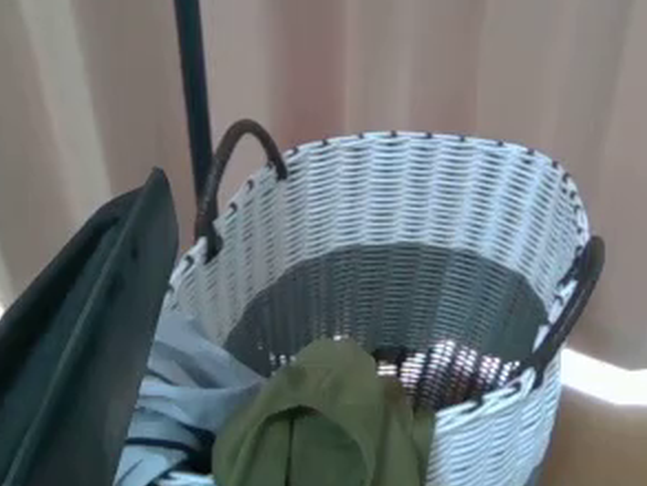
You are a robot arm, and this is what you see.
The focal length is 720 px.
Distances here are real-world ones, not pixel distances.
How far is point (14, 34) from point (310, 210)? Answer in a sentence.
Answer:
The segment joining point (14, 34) and point (310, 210) has a length of 0.431 m.
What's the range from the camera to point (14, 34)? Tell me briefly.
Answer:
The range from the camera to point (14, 34) is 0.891 m.
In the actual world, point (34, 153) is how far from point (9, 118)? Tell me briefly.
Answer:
Point (34, 153) and point (9, 118) sit about 0.055 m from each other.
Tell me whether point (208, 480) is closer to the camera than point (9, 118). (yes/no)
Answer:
Yes.
